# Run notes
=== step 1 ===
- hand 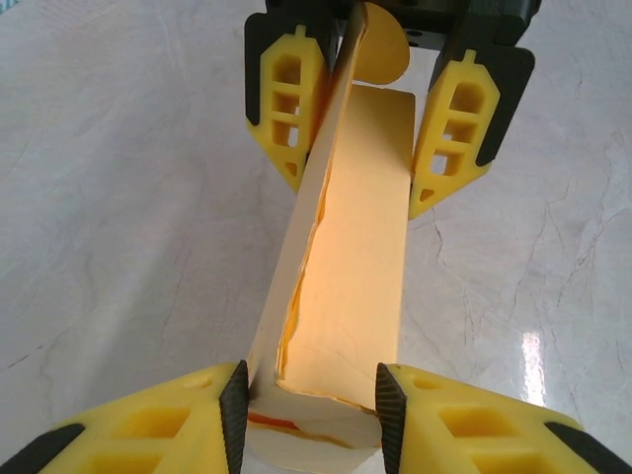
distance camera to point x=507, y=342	21.6 centimetres
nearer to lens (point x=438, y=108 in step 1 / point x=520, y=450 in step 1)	point x=520, y=450 in step 1
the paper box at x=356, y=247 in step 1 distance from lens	12.6 centimetres
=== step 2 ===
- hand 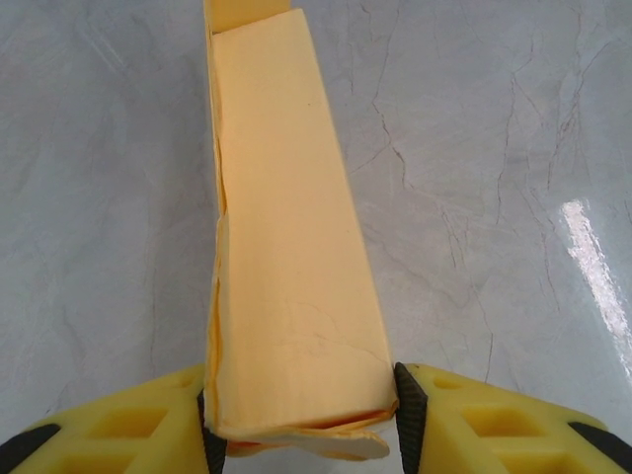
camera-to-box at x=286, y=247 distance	10.5 centimetres
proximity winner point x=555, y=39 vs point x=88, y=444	point x=88, y=444
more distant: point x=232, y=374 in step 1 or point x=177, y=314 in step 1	point x=177, y=314 in step 1
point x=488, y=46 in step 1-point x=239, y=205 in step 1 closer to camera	point x=488, y=46 in step 1
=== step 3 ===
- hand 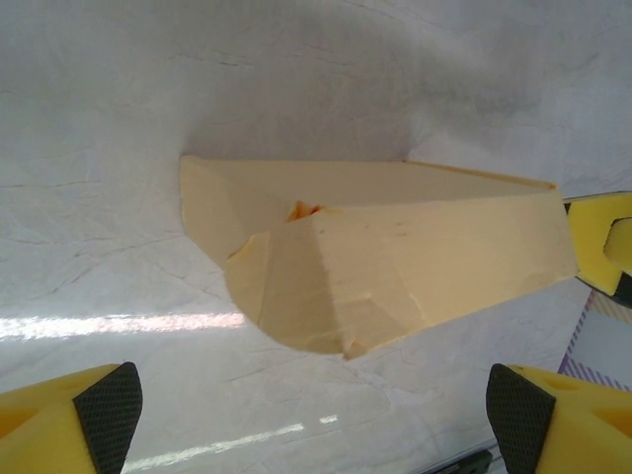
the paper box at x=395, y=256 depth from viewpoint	11.8 centimetres
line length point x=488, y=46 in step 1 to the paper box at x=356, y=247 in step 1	7.7 centimetres
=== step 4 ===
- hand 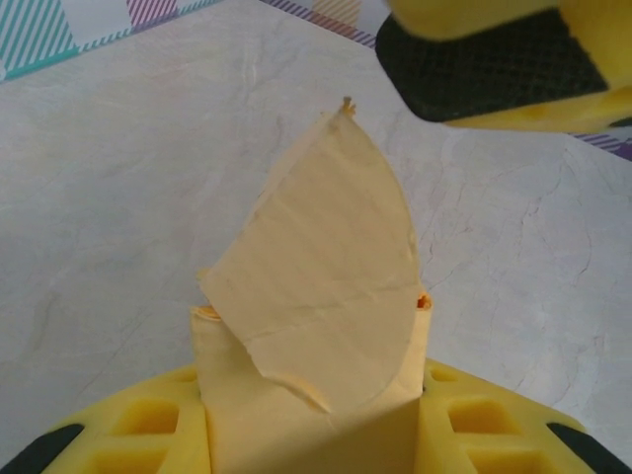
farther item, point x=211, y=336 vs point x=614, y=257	point x=614, y=257
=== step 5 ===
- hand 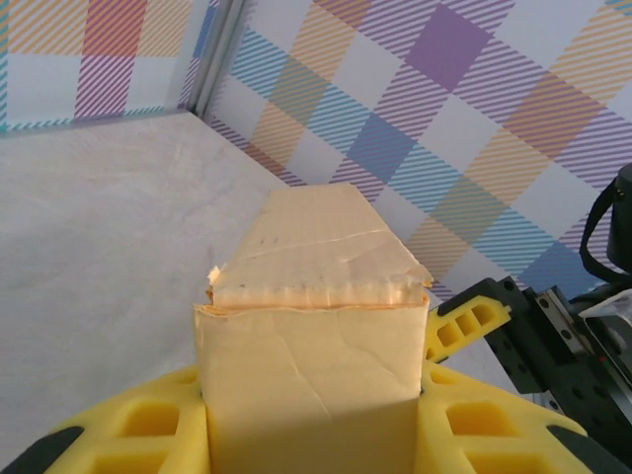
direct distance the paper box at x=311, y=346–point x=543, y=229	64.4 centimetres
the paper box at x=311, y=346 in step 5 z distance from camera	6.5 centimetres
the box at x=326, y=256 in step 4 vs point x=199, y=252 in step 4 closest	the box at x=326, y=256 in step 4
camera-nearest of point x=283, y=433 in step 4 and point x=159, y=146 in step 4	point x=283, y=433 in step 4
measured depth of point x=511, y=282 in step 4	33.6 centimetres
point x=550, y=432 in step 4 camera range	6.0 centimetres
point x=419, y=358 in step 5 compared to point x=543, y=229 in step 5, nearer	point x=419, y=358 in step 5
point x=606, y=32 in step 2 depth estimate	23.5 centimetres
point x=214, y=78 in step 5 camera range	70.7 centimetres
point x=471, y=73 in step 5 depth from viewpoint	56.3 centimetres
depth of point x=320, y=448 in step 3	31.1 centimetres
